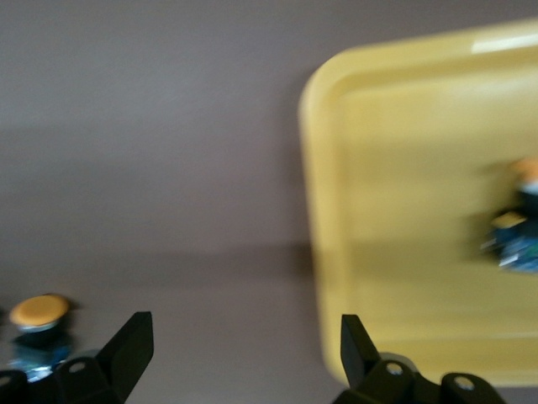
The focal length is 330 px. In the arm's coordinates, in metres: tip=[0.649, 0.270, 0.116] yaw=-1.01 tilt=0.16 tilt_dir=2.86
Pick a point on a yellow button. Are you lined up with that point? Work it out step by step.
Yellow button: pixel (39, 310)
Going straight down, the gripper lands at: (273, 243)
Offset right in the image: about -0.214 m
Offset up in the image: about -0.065 m
Image right, in the arm's axes = (cos(yaw), sin(yaw)) = (cos(-1.01), sin(-1.01)) = (0.532, -0.847)
Image up, in the arm's axes = (-sin(yaw), cos(yaw)) = (0.847, 0.532)
Move = offset right * image right + offset up * image up = -0.214 * (0.532, -0.847) + (-0.065) * (0.847, 0.532) = (-0.169, 0.147) m
Target = tip + move = (0.649, 0.270) + (-0.169, 0.147) = (0.480, 0.417) m
Distance to move = sqrt((-0.169)^2 + 0.147^2) = 0.224 m
Lined up (within 0.02 m)? 0.224 >= 0.02, so no
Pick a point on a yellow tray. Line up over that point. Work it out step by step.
Yellow tray: pixel (415, 125)
Going straight down, the gripper lands at: (273, 243)
Offset right in the image: about 0.109 m
Offset up in the image: about 0.097 m
Image right, in the arm's axes = (cos(yaw), sin(yaw)) = (cos(-1.01), sin(-1.01)) = (0.532, -0.847)
Image up, in the arm's axes = (-sin(yaw), cos(yaw)) = (0.847, 0.532)
Move = offset right * image right + offset up * image up = 0.109 * (0.532, -0.847) + 0.097 * (0.847, 0.532) = (0.140, -0.041) m
Target = tip + move = (0.649, 0.270) + (0.140, -0.041) = (0.789, 0.229) m
Distance to move = sqrt(0.140^2 + (-0.041)^2) = 0.146 m
Lined up before moving (within 0.02 m)? 0.146 >= 0.02, so no
